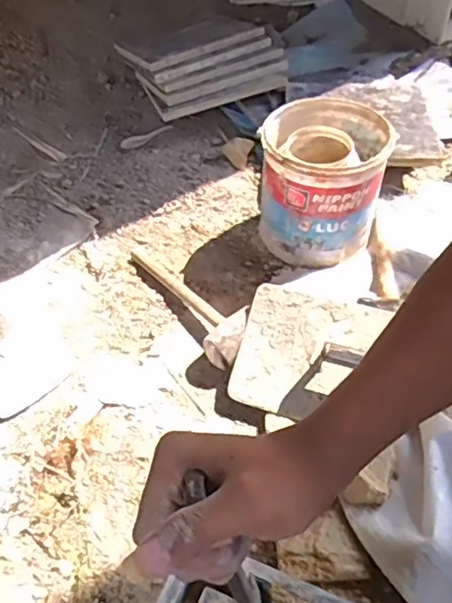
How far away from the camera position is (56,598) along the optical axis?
64.7 cm

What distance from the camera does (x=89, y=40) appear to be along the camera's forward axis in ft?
4.553

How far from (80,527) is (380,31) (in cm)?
118.3

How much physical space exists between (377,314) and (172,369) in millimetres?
291

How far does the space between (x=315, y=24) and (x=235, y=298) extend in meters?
0.827

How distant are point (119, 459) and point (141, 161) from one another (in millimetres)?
598

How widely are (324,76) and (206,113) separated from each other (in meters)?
0.242

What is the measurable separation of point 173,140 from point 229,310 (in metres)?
0.420

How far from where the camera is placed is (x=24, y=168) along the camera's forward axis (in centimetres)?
113.9

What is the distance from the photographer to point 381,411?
33.0 cm

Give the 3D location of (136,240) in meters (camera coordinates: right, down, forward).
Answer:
(-0.152, -0.104, 1.001)

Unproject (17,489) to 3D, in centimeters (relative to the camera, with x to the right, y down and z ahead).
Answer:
(-26.1, 23.5, 72.4)

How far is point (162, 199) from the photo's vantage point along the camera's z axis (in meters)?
1.051

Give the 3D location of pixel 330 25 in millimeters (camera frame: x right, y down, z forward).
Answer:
(239, -637, 1382)

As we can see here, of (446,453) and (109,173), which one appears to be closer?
(446,453)

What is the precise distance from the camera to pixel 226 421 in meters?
0.783

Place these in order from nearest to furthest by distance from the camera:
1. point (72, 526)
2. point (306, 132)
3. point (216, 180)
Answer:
1. point (72, 526)
2. point (306, 132)
3. point (216, 180)

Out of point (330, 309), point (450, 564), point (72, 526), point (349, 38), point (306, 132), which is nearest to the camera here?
point (450, 564)

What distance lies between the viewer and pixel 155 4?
1.523 metres

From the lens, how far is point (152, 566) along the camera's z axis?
0.872 feet

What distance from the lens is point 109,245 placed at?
0.995m

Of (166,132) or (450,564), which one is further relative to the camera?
(166,132)

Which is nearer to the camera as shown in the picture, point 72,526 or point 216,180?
point 72,526
